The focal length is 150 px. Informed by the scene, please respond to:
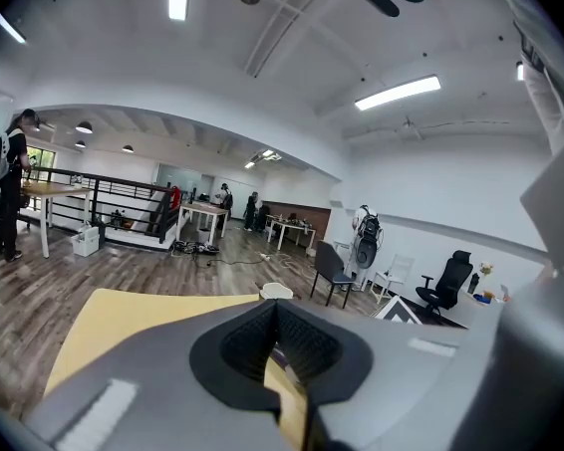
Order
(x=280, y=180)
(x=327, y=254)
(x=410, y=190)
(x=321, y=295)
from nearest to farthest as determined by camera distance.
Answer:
1. (x=327, y=254)
2. (x=321, y=295)
3. (x=410, y=190)
4. (x=280, y=180)

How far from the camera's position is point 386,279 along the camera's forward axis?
2.13m

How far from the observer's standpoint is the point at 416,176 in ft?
7.61

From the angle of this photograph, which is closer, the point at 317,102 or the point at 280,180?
the point at 317,102

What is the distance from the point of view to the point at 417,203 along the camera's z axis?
2.30 meters

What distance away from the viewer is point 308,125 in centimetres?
296.7

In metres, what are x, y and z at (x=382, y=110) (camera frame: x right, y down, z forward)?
(1.907, -2.202, 2.176)

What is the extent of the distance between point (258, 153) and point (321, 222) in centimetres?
326.7

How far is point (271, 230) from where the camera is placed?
4.97 meters

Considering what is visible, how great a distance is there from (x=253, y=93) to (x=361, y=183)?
3.06 m

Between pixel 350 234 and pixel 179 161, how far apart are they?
5976 mm

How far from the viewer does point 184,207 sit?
8.711ft

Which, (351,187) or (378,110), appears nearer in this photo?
(378,110)

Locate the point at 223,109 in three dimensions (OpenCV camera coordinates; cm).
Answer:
(-101.4, -206.6, 219.0)

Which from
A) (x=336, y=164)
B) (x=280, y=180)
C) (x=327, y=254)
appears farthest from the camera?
(x=280, y=180)

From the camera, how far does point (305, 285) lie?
2372mm

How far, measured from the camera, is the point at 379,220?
3.01m

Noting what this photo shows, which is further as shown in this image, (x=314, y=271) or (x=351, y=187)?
(x=351, y=187)

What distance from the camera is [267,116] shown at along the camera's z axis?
8.406 feet

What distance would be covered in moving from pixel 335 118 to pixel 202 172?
4624 mm

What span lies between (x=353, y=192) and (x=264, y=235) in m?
3.53

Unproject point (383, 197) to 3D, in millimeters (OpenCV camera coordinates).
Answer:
(2172, -605, 2899)

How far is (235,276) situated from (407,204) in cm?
333.8
